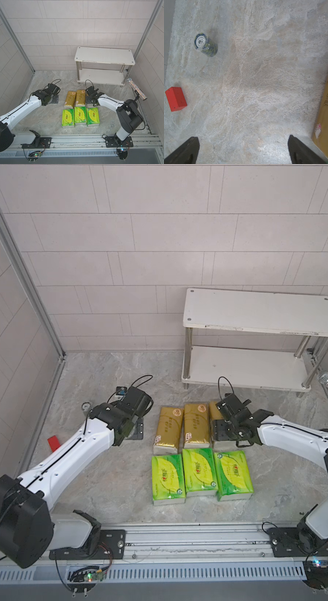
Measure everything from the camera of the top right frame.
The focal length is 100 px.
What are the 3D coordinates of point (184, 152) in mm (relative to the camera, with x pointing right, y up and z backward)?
(-45, -49, -69)

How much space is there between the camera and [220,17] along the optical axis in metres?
0.270

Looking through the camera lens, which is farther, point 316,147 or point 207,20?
point 207,20

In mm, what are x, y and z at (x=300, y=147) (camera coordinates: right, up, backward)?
(42, -47, -74)

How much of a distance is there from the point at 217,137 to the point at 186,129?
0.098 meters

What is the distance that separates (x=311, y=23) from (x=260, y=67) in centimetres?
13.5

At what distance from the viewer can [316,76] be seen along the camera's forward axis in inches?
7.90

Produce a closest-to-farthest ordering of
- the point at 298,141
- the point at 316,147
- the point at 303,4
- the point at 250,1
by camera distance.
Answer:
the point at 298,141, the point at 316,147, the point at 303,4, the point at 250,1

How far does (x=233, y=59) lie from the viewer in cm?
25.0

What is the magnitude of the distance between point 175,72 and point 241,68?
21.0 cm

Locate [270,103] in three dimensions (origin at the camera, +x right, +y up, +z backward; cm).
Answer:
(5.5, -4.5, -21.8)

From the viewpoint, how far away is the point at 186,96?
0.277 metres

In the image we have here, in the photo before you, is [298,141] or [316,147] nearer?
[298,141]

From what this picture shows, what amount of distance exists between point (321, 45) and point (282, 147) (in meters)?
0.212

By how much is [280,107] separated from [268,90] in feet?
0.140

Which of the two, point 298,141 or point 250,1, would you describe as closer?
point 298,141

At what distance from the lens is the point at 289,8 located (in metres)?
0.225

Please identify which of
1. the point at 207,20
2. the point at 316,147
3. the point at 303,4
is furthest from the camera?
the point at 207,20

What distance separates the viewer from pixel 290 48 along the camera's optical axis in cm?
21.7

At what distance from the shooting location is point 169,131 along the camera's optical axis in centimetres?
28.1

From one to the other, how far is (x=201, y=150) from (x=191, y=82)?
0.571 feet

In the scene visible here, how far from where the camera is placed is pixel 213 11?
27.7 centimetres

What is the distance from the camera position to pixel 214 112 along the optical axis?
0.822 ft
